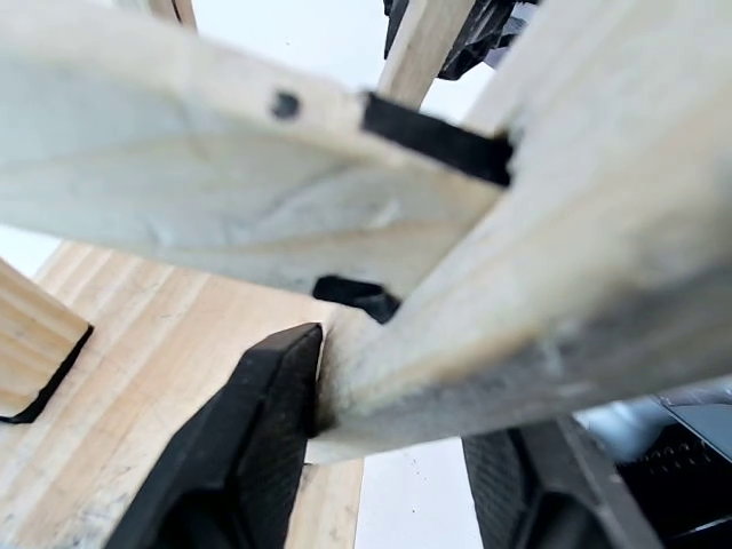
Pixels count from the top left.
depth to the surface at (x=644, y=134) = 3.8cm
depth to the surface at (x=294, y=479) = 7.5cm
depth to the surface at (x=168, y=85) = 3.7cm
